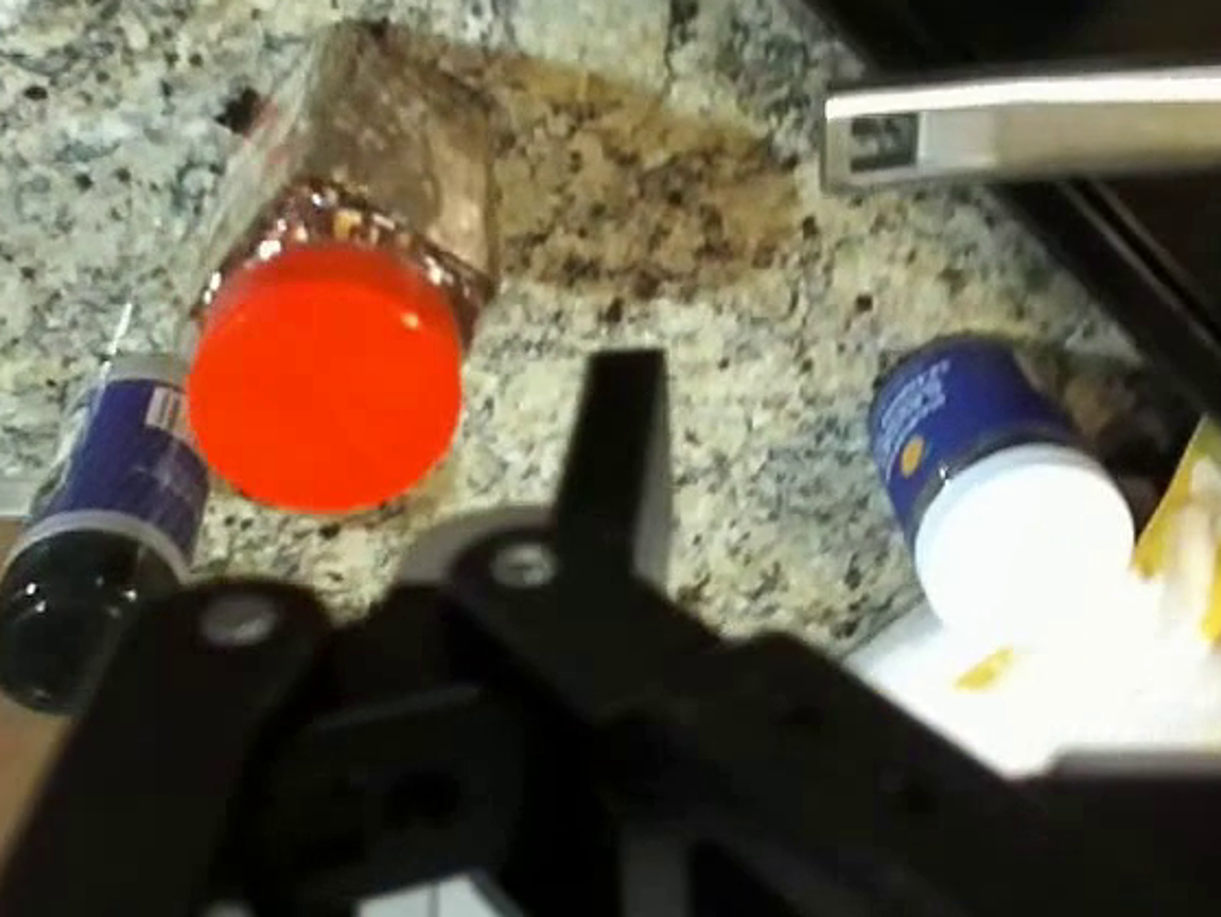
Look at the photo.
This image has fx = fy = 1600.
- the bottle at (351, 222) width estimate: 60 mm
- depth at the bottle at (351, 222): 352 mm
